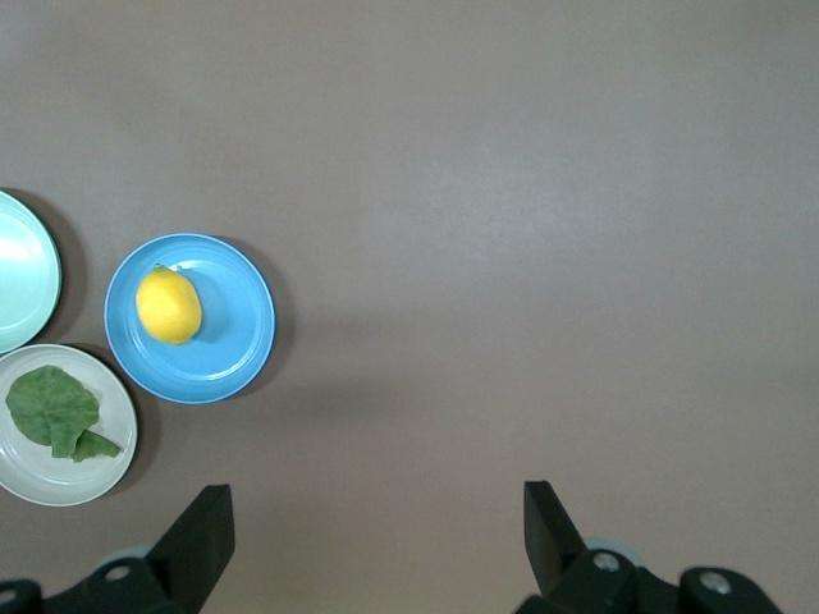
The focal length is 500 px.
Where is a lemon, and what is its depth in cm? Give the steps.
Pixel: (168, 306)
Endpoints: (142, 280), (195, 333)
Span in pixels = sqrt((195 - 142)^2 + (333 - 280)^2) = 75 px
Actual span ≈ 7.9 cm
Depth = focal length * actual span / span in pixels = 500 * 7.9 / 75 = 52.7 cm
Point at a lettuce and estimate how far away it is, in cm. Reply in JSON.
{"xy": [54, 409], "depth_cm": 58.0}
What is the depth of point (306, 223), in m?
0.58
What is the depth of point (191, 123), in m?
0.57
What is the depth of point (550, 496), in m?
0.14
